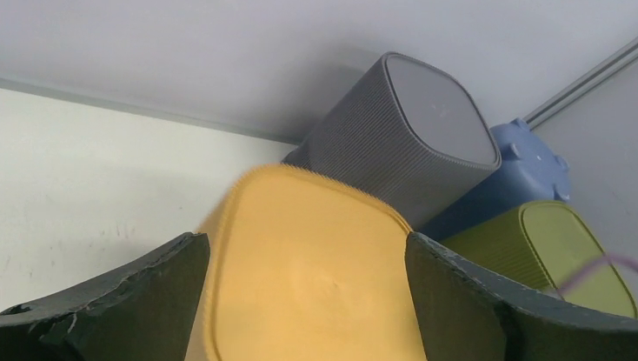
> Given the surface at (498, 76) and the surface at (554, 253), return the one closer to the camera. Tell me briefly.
The surface at (554, 253), by the look of it.
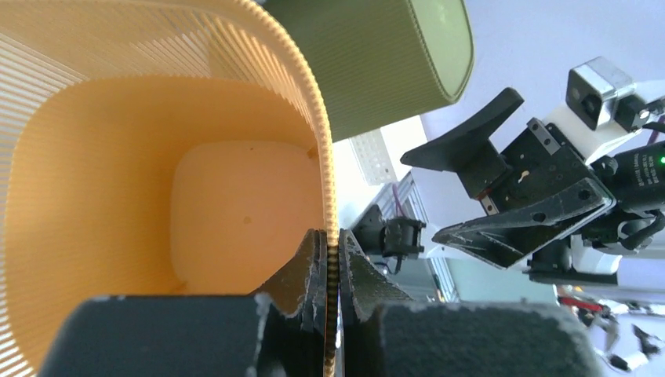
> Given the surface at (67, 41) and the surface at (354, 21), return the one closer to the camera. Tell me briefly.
The surface at (67, 41), by the look of it.
